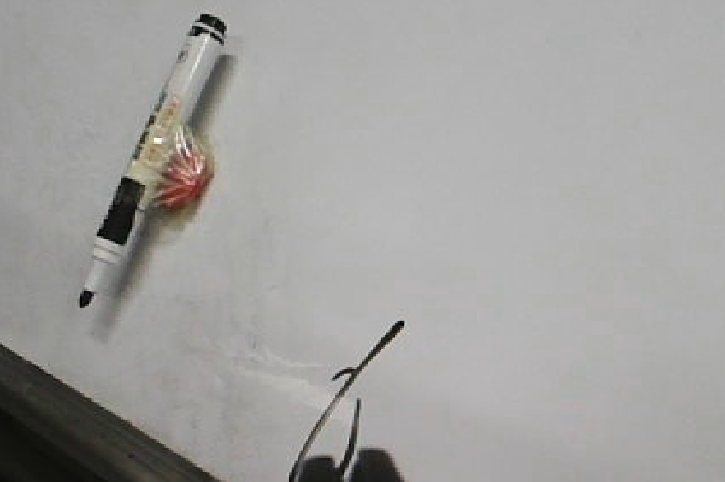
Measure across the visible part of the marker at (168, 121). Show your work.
Physical size ≈ 13.5 cm
Endpoints: (88, 303), (214, 17)
Size in pixels = √((214 - 88)² + (303 - 17)²) = 313 px
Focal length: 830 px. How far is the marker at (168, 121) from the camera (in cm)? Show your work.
Distance from the camera = focal length × physical size / size in pixels = 830 × 13.5 / 313 = 35.8 cm
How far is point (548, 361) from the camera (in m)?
0.274
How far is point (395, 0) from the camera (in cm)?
34.7
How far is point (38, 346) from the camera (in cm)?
39.9
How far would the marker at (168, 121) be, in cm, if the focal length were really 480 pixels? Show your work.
Distance from the camera = focal length × physical size / size in pixels = 480 × 13.5 / 313 = 20.7 cm
